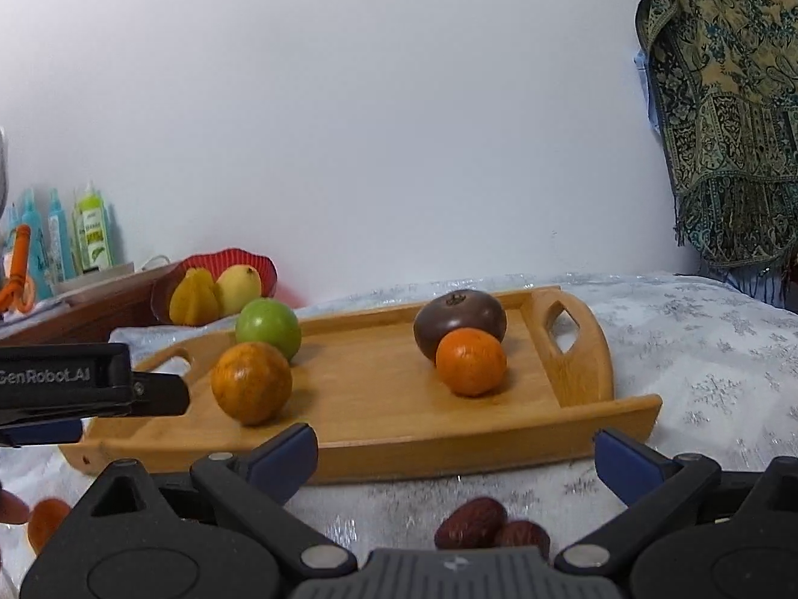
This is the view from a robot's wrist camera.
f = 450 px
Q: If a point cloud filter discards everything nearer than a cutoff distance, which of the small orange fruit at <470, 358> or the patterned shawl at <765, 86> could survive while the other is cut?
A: the patterned shawl
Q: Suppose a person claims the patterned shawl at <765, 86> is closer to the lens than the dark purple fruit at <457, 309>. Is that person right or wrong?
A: wrong
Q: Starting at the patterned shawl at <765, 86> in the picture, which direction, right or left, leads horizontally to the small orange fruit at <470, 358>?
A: left
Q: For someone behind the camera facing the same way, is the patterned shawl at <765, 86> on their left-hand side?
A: no
